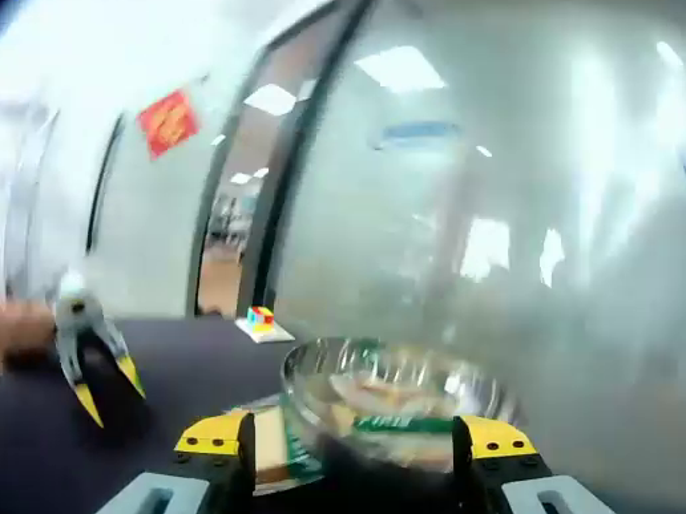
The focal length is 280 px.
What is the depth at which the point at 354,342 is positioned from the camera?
1.247ft

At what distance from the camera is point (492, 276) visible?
39.4 cm

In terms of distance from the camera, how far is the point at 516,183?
0.376 m

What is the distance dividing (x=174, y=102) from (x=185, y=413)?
5.831ft

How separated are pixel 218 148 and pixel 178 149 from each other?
260 mm

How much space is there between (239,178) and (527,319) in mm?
1603

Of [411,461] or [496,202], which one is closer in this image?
[411,461]

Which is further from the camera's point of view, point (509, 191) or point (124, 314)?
point (124, 314)

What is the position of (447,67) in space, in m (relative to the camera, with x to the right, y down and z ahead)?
(0.226, -0.435, 0.495)

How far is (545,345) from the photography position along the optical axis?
1.034 feet

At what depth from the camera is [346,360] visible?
0.354 meters

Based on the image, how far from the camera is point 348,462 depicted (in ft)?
0.558

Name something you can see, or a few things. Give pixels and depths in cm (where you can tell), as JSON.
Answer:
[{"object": "leaning slice", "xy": [269, 458]}, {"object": "small colour cube", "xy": [261, 318], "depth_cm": 65.5}, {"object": "bowl", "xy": [325, 352], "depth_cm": 34.8}]

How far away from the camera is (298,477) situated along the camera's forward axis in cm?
20.4

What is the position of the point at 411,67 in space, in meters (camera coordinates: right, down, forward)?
(0.164, -0.481, 0.572)

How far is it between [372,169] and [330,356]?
431 millimetres

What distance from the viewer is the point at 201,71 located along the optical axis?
4.441 ft

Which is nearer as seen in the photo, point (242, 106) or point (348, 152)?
point (348, 152)
